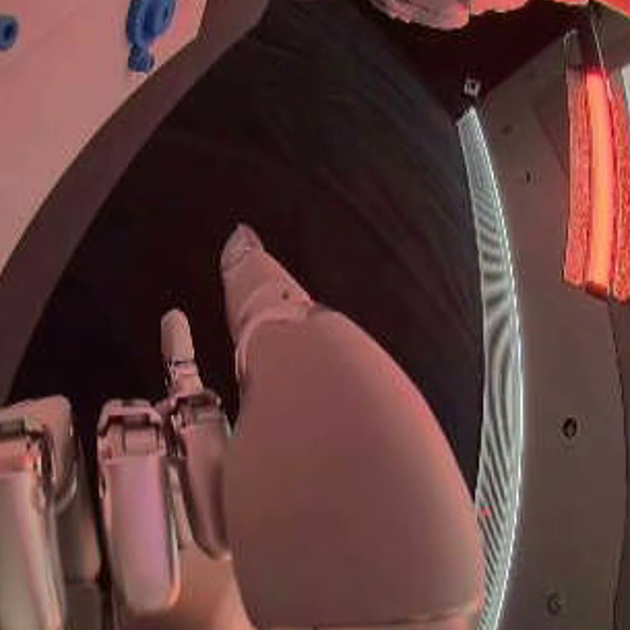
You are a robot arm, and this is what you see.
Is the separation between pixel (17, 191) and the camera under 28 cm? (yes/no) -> Yes.
